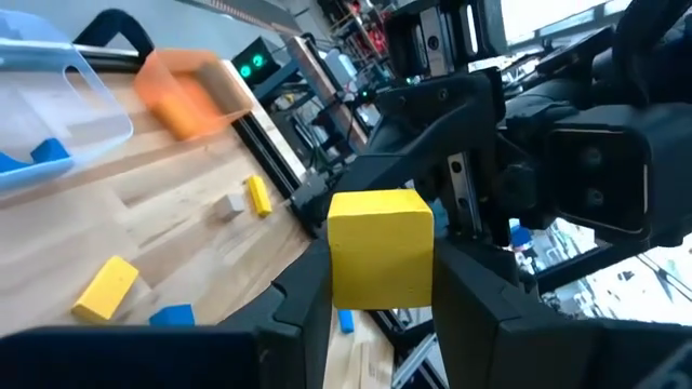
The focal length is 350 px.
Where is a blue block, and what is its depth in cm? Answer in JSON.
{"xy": [176, 314], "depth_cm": 35.5}
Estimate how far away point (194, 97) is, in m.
0.628
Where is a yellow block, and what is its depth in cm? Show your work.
Location: (381, 223)
Opposite edges: (330, 249), (433, 249)
Apparent size = 433 - 330 = 103 px
Physical size ≈ 2.8 cm
Depth = focal length · physical size / apparent size = 350 · 2.8 / 103 = 9.5 cm
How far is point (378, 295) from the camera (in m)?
0.099
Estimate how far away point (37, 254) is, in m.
0.304
